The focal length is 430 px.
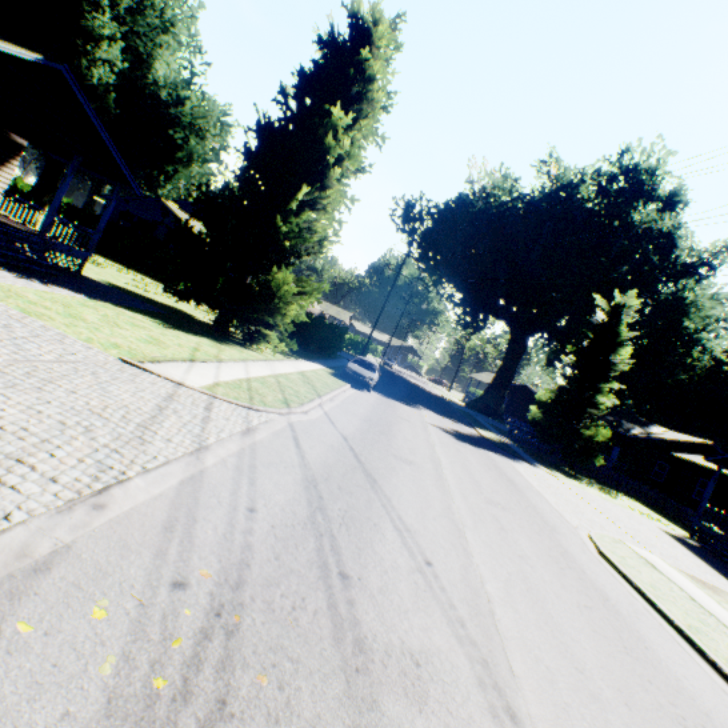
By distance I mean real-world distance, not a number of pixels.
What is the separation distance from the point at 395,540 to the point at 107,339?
8.56 meters

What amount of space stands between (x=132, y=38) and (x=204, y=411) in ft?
102

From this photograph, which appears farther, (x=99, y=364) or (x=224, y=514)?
(x=99, y=364)

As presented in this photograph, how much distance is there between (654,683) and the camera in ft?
19.2

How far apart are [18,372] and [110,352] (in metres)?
3.21

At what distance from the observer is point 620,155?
54155 millimetres

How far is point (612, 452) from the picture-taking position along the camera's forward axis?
129 ft

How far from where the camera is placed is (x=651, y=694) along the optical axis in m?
5.55

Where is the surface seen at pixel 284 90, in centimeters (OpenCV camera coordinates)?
(-364, -1262, 1901)

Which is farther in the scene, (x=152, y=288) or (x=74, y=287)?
(x=152, y=288)

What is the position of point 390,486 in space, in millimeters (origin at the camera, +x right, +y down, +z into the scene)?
(552, 2532, 9091)

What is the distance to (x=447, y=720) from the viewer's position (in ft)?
12.0

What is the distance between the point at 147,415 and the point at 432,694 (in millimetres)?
5495

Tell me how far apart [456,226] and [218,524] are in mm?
54217

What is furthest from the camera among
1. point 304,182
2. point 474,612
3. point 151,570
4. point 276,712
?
point 304,182

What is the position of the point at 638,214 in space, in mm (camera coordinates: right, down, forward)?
(36403, -20011, 54935)

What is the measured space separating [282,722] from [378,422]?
43.2 feet

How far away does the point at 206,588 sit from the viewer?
153 inches

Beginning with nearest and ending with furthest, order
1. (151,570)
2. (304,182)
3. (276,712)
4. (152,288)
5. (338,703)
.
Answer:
1. (276,712)
2. (338,703)
3. (151,570)
4. (304,182)
5. (152,288)

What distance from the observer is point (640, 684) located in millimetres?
5661

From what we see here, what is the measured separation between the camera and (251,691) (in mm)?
3130

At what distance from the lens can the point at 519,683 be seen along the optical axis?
457cm

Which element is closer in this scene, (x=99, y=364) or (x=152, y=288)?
(x=99, y=364)
